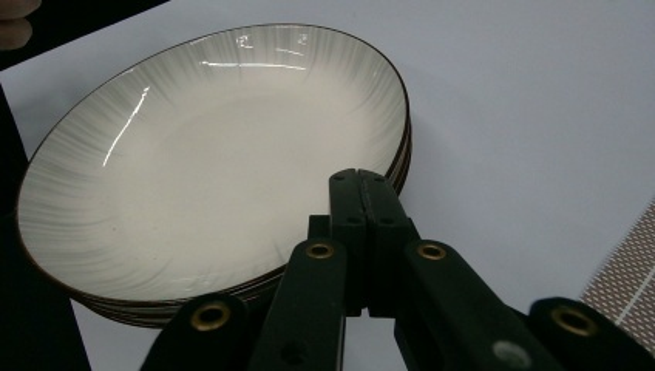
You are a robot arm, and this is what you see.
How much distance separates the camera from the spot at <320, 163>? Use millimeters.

About 184mm

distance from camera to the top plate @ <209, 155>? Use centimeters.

About 20.2cm

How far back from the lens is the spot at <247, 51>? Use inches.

About 8.6in

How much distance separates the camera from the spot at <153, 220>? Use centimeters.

About 17.9cm

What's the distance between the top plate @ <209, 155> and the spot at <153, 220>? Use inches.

About 1.9in

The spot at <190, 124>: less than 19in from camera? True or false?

True

